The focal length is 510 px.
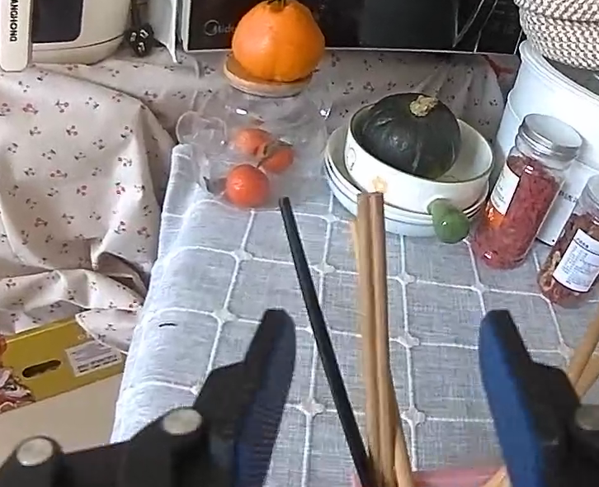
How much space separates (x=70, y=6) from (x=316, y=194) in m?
0.331

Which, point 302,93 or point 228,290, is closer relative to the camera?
point 228,290

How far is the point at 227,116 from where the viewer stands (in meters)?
0.450

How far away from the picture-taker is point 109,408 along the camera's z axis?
2.106ft

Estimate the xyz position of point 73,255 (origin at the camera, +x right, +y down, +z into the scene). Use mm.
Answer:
(-276, 19, 576)

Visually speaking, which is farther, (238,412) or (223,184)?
(223,184)

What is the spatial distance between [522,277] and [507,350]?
40.6 centimetres

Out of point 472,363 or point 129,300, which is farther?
point 129,300

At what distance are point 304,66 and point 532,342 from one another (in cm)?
31.0

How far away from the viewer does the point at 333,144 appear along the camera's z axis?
50.4cm

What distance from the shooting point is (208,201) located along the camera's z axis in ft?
1.617

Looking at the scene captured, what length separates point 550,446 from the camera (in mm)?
70

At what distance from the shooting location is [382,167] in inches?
17.65

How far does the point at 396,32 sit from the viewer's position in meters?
0.554

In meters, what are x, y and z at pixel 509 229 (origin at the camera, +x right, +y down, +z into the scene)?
(0.193, -0.011, 0.441)

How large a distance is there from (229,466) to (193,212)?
42.6 cm

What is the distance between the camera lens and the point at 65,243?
1.854ft
